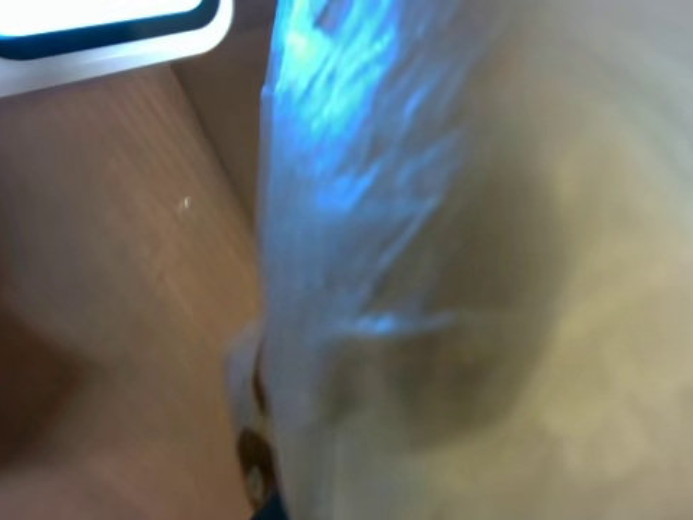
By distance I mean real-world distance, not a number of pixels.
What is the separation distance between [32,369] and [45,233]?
56mm

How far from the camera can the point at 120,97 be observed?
0.23 metres

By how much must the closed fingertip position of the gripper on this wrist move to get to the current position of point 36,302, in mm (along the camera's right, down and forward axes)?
(-132, -17, 103)

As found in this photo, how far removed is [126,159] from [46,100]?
4.0 cm

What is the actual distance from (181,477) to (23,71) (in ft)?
0.67

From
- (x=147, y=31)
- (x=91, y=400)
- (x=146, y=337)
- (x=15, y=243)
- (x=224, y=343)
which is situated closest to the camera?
(x=147, y=31)

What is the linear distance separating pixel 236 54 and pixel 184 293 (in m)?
0.13

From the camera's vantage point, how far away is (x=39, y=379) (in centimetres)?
19.8

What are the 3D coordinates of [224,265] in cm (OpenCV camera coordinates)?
(-7.2, 0.3, 28.5)

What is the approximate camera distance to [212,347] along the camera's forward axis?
27.4 centimetres

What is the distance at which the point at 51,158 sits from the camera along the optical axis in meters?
0.21

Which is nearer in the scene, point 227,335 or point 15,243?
point 15,243

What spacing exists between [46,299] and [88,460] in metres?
0.07

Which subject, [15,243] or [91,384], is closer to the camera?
[15,243]

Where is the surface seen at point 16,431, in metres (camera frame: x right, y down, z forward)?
(-0.129, 0.067, 0.190)

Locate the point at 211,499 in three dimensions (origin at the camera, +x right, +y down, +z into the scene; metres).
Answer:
(-0.076, 0.135, 0.268)

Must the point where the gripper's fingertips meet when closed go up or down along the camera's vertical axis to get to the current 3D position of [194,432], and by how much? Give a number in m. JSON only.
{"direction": "down", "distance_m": 0.060}

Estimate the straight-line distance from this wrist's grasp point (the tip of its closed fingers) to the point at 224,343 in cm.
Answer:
20.3

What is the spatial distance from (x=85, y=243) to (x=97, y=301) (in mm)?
27

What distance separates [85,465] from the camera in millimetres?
212

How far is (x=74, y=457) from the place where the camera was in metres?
0.21

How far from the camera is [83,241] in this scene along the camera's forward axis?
0.707 ft

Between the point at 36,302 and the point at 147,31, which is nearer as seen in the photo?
the point at 147,31

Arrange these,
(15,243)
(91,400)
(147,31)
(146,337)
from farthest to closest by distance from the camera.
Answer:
(146,337), (91,400), (15,243), (147,31)

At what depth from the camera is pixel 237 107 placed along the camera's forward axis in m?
0.27

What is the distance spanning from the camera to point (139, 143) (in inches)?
9.51
